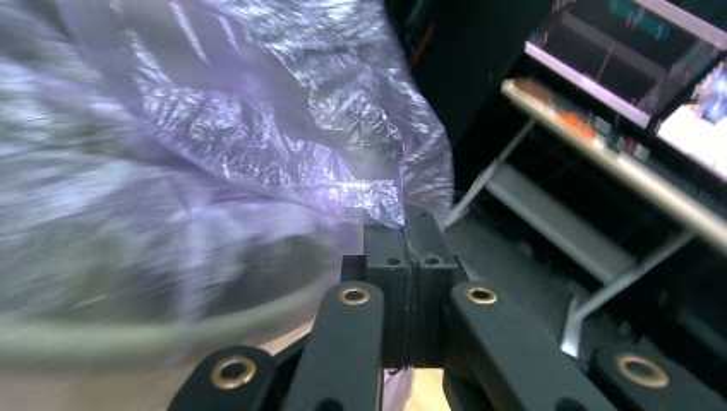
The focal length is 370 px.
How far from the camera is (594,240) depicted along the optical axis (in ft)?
5.566

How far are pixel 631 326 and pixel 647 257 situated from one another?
35.6 centimetres

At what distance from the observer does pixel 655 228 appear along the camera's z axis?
163.5cm

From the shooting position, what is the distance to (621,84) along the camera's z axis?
4.757 feet

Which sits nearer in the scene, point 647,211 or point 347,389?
point 347,389

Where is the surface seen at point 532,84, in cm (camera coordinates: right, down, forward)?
(64.3, -45.8, 140.7)

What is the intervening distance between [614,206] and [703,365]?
688 millimetres

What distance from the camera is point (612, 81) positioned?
145.8 centimetres

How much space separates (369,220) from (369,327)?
0.193ft

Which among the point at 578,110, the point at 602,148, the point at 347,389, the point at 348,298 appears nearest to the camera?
the point at 347,389

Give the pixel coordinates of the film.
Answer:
(258,120)

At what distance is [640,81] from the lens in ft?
4.641

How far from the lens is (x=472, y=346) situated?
6.0 cm

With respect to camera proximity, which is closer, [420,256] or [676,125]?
[420,256]

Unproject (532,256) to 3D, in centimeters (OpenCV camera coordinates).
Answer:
(92.8, 27.7, 203.3)

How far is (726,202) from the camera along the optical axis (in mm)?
1383

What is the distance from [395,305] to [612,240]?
6.624ft

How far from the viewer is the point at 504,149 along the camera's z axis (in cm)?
170.7
